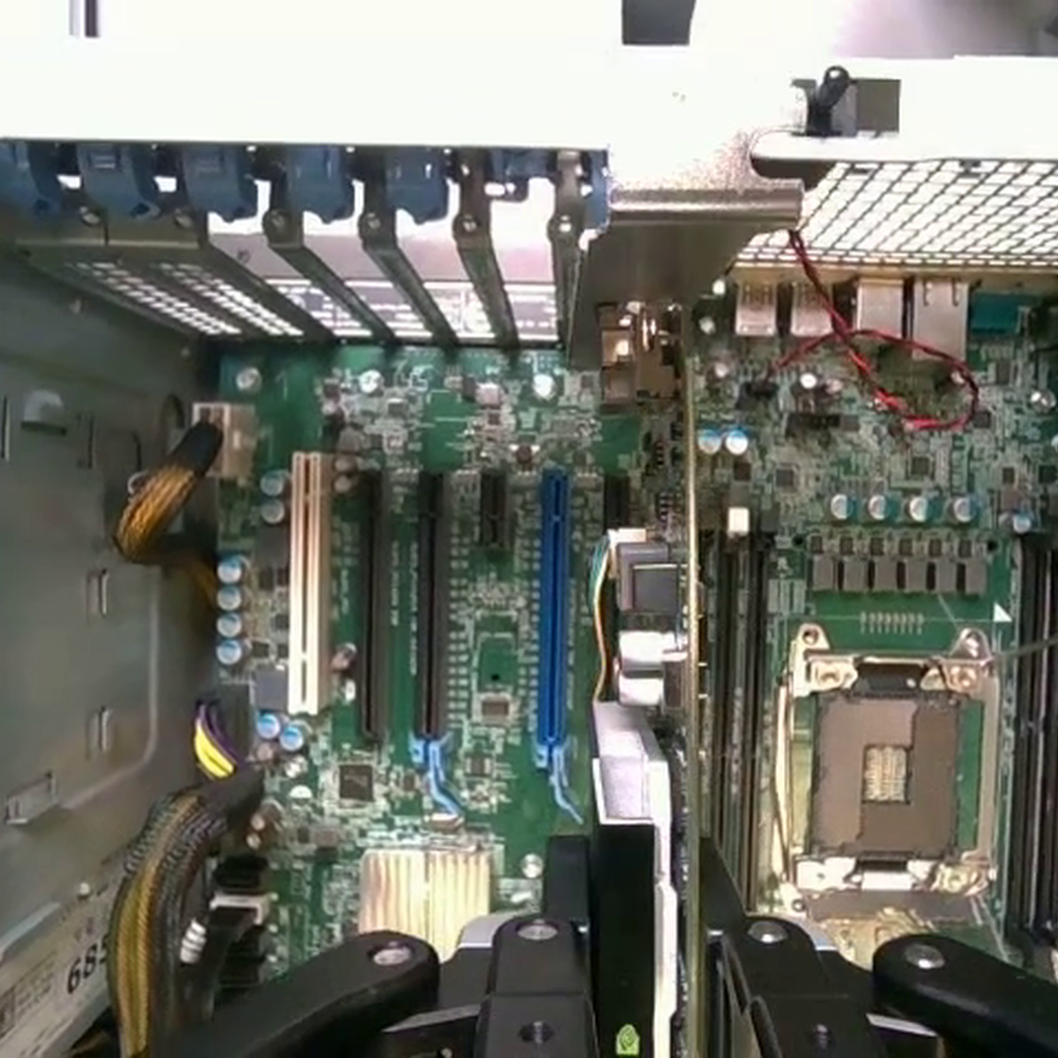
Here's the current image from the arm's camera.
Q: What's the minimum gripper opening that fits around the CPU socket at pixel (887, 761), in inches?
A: Roughly 2.9 inches.
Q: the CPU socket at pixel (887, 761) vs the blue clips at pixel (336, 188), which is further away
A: The CPU socket sits farther back.
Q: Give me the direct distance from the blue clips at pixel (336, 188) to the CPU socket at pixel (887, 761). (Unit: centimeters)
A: About 24.8 centimeters apart.
